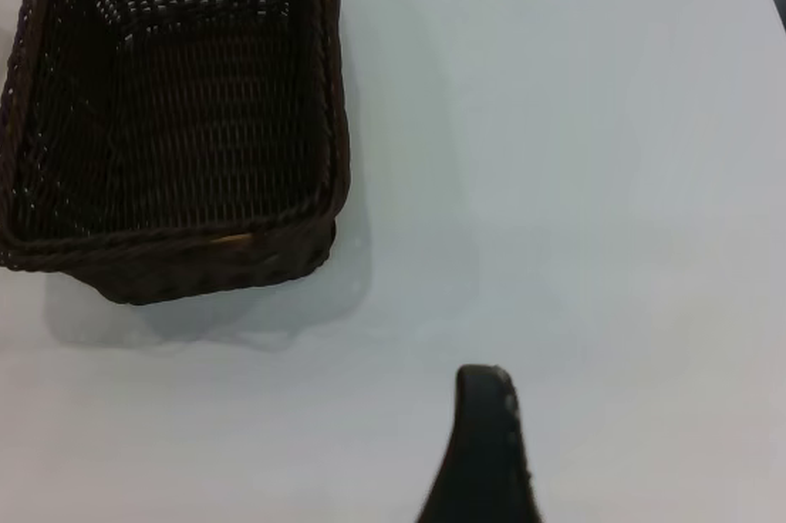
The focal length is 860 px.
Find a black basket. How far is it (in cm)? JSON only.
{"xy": [172, 88], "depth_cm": 62.0}
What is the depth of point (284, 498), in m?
0.46
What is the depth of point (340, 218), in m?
0.56
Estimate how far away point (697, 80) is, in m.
0.61
